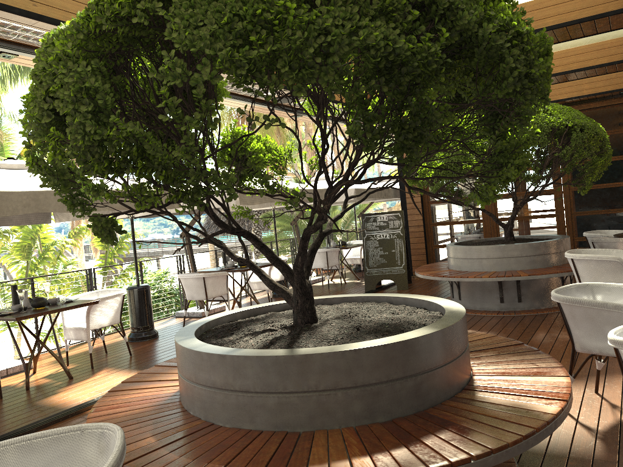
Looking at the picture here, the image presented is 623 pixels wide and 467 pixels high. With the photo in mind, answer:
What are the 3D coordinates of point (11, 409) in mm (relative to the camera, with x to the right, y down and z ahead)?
(-2610, 1620, 4688)

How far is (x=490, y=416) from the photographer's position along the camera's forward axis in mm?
2255

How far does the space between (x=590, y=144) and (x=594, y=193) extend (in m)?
3.60

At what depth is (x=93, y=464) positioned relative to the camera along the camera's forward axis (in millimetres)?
1837

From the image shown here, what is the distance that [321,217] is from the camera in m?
2.62

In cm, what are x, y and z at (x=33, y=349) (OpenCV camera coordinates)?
(-284, 129, 551)

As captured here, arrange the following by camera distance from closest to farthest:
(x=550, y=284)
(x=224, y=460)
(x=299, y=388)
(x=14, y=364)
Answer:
(x=224, y=460)
(x=299, y=388)
(x=14, y=364)
(x=550, y=284)

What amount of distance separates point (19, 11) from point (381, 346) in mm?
3266

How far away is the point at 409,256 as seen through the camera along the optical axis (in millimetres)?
11085

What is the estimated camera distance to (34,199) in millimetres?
4543

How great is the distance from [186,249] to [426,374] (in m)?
7.09

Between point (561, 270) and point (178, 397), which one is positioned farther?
point (561, 270)

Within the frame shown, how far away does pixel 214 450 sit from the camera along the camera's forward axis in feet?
7.11

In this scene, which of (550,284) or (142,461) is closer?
(142,461)

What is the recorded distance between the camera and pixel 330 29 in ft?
5.34

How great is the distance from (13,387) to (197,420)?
387 centimetres

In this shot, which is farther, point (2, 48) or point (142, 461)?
point (2, 48)

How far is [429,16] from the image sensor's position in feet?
6.48

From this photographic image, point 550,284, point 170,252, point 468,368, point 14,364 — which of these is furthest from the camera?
point 170,252

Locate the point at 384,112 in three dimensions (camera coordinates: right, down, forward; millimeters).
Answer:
(239, -360, 1760)

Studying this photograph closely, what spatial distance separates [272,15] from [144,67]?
110cm

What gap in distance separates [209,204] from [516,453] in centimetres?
173

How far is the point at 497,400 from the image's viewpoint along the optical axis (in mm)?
2423
